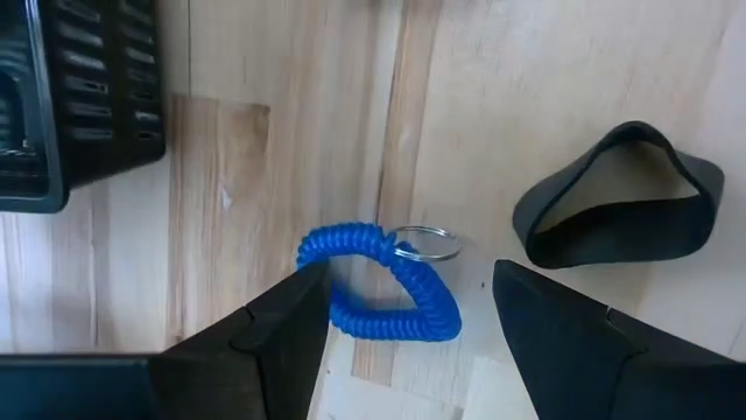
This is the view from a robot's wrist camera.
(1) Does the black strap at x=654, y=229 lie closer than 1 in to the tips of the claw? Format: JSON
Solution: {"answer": false}
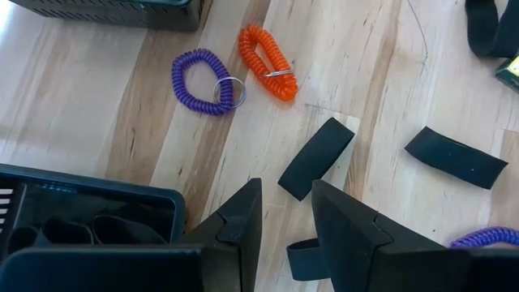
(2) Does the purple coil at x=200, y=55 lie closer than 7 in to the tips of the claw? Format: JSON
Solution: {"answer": true}
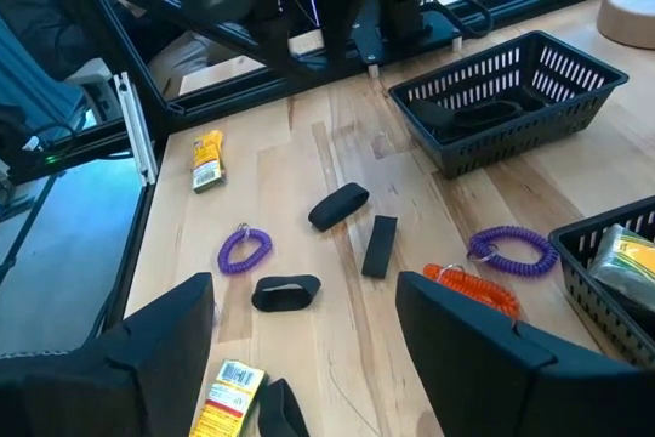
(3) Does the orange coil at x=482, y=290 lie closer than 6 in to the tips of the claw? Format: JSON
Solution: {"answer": false}
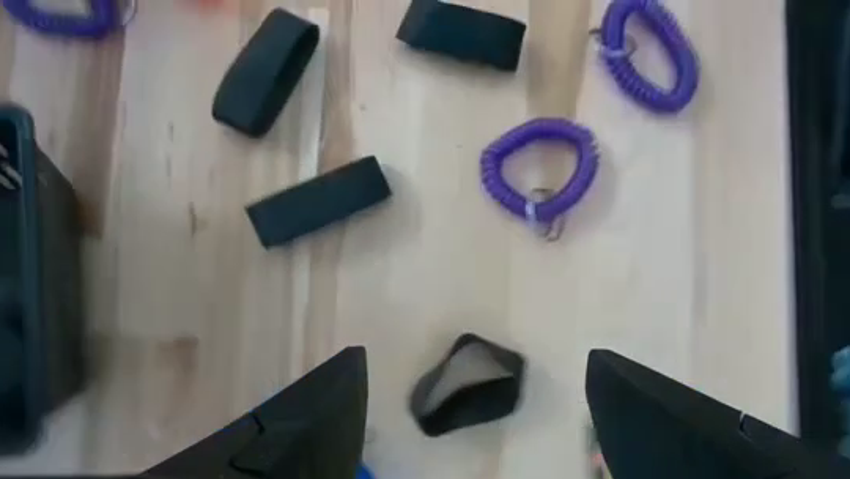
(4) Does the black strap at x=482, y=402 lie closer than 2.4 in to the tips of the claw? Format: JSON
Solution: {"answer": false}
